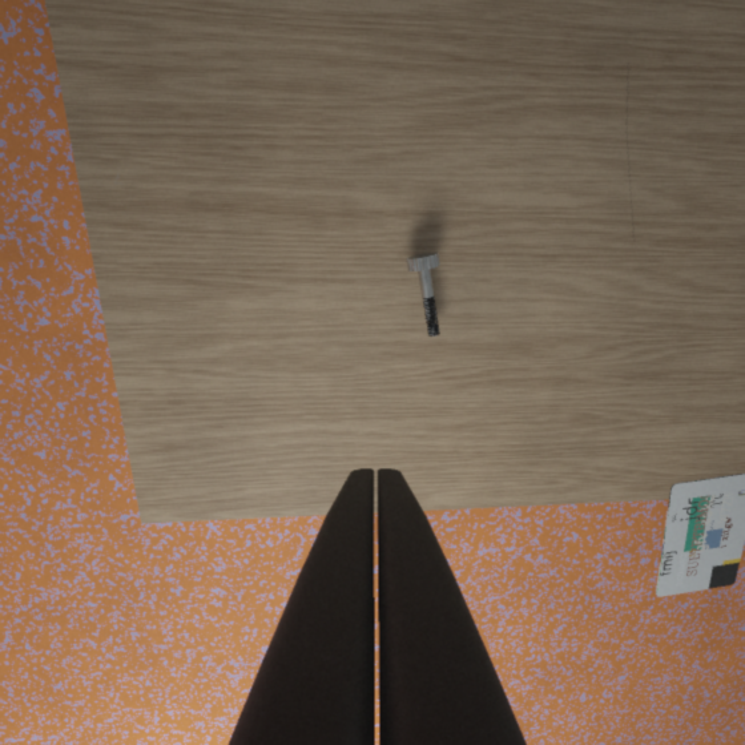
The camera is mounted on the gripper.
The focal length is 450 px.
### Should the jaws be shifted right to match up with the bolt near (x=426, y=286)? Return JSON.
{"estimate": true}

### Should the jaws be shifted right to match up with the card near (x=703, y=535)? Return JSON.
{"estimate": true}

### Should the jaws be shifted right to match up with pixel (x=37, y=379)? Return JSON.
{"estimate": false}

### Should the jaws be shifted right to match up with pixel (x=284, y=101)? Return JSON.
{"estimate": false}

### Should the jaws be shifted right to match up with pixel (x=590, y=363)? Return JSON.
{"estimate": true}

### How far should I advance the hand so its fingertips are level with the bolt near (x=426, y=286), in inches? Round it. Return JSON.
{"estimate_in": 4}

